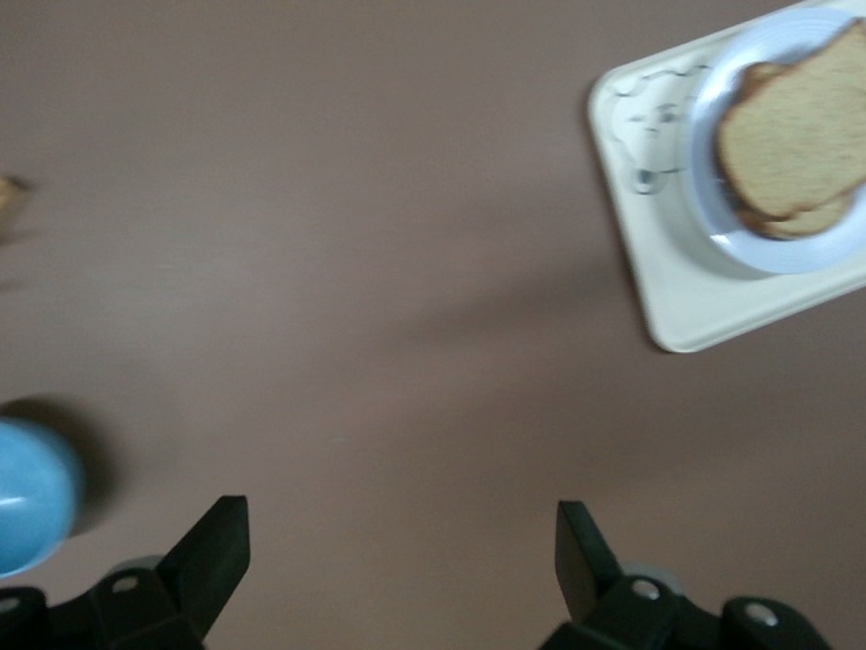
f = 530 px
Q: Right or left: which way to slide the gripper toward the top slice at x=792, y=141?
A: Right, I think.
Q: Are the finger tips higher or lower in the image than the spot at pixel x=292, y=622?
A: In the image, the finger tips appear higher than the spot at pixel x=292, y=622.
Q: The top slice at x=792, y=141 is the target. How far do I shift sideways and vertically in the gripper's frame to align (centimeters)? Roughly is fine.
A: The gripper should go 29 cm right and 19 cm up.
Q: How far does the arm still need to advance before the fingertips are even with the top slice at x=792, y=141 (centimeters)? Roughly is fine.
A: 26 cm.
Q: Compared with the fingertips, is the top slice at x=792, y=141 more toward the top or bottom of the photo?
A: The top slice at x=792, y=141 is closer to the top edge than the fingertips.
